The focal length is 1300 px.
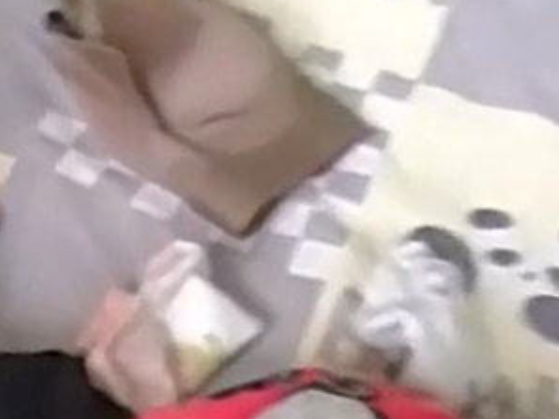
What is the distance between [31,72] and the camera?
0.76 meters

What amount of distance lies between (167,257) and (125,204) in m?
0.07

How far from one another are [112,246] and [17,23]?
0.540ft

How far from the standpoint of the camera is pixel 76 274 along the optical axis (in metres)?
0.69

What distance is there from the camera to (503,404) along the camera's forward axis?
682mm

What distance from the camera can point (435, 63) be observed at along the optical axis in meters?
0.83

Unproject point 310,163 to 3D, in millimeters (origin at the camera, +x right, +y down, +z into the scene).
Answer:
(17, -26, 754)

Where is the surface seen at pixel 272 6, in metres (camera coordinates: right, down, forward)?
(-0.005, -0.128, 0.837)

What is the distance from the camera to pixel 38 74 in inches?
29.97

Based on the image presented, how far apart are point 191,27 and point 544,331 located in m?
0.26

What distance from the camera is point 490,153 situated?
791mm

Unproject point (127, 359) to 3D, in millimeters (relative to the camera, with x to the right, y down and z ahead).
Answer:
(-74, 73, 627)

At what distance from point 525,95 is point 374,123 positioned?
0.10 metres

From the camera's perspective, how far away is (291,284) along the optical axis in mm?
705

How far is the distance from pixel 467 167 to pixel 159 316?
0.759 feet

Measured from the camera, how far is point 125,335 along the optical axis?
62.8 cm

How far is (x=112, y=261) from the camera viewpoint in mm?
701
